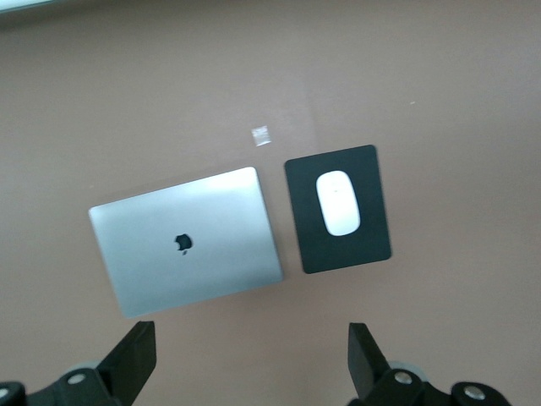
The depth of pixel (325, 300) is 599 mm.
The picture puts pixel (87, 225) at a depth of 586 mm.
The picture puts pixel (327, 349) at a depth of 611 mm.
